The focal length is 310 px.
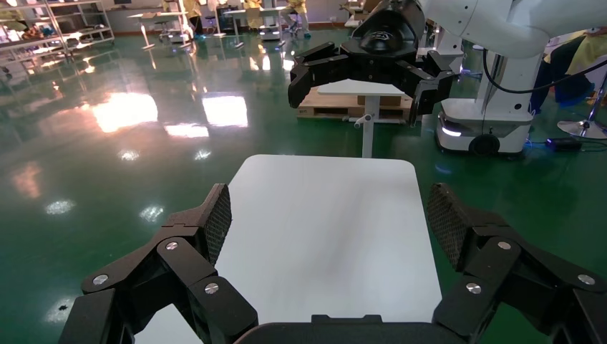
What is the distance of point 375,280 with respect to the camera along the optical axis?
23.50 inches

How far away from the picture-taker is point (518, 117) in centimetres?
182.6

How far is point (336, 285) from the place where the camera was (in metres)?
0.587

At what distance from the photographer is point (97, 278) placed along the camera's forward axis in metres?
0.096

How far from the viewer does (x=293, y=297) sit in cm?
56.7

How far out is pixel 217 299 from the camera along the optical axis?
85 millimetres

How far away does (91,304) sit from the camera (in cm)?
8.4
